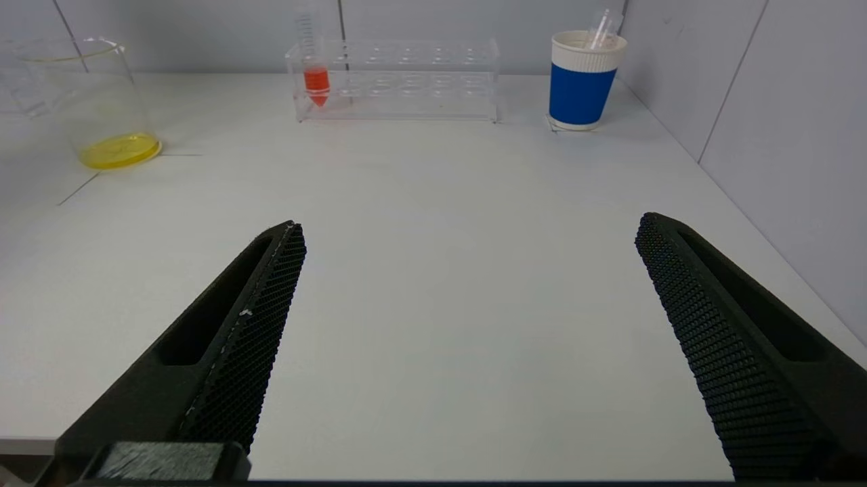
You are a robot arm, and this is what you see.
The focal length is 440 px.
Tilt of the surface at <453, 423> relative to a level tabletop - 0 deg
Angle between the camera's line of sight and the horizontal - 39 deg
